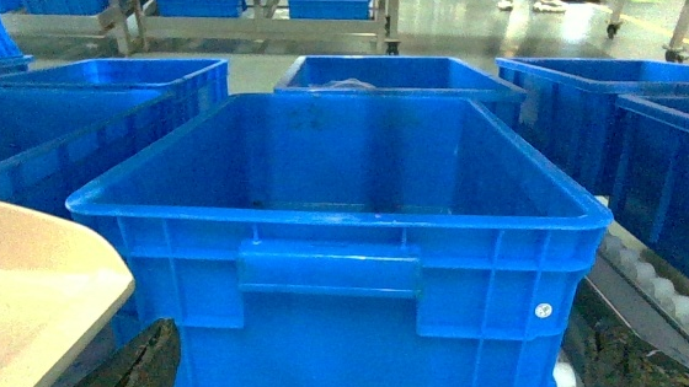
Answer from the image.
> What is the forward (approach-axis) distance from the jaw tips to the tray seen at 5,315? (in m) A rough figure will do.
0.12 meters
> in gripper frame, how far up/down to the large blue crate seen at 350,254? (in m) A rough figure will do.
down: 0.08 meters
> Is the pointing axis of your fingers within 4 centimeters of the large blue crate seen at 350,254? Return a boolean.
false
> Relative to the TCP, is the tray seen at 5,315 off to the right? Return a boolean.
false
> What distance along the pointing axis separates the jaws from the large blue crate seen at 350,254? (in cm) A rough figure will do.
15 centimeters
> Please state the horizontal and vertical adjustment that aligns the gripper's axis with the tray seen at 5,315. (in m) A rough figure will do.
left: 0.18 meters, down: 0.10 meters
